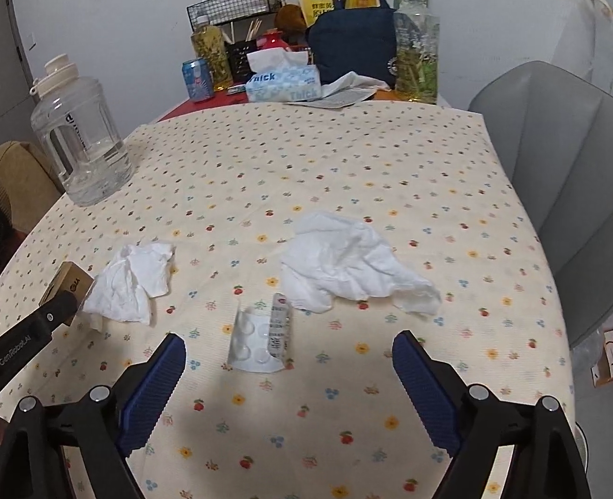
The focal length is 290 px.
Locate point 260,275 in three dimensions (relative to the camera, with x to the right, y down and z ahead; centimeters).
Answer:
(-3.4, 1.9, 21.4)

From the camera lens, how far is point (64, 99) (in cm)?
23.2

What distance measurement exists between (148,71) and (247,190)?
1.03 m

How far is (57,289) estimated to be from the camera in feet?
0.50

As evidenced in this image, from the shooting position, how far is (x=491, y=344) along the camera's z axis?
155 millimetres

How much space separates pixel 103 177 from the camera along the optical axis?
0.32m

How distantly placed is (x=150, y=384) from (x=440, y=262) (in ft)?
0.68

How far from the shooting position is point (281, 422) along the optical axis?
0.14 m

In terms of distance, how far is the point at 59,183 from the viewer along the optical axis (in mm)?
453

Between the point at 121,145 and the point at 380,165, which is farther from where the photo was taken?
the point at 121,145

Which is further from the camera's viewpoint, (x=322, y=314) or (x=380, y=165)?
(x=380, y=165)

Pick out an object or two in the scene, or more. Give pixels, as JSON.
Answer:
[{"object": "big water jug", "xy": [79, 135]}, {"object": "clear plastic wrapper", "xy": [262, 336]}]

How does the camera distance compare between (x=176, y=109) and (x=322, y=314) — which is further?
(x=176, y=109)

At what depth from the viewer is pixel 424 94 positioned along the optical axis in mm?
455

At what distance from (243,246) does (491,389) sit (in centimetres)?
21.6

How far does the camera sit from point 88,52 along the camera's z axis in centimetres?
77.1

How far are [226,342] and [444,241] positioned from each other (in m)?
0.19

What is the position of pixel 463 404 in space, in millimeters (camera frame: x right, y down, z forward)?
(47, 44, 66)
